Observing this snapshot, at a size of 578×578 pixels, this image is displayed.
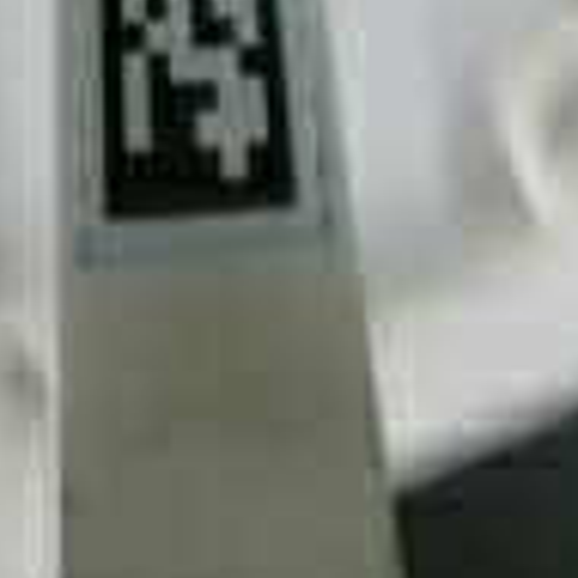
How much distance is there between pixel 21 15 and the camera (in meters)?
0.269

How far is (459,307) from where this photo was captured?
0.280m

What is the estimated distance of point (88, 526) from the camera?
0.081 m

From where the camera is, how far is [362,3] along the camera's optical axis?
11.03 inches

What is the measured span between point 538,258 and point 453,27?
0.044 metres

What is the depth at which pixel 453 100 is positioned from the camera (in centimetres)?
29.1

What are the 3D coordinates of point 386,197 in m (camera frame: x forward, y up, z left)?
(0.297, 0.016, -0.029)

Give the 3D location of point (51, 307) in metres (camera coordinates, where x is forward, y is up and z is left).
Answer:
(0.283, -0.003, 0.071)

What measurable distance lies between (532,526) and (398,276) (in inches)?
3.10

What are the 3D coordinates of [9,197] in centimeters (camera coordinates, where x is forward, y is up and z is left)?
(28.2, 1.5, 8.4)

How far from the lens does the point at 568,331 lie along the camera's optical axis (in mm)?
284

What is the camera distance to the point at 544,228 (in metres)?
0.286

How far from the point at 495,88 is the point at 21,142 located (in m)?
0.140

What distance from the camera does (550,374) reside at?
0.940 feet

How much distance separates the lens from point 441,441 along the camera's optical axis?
288mm
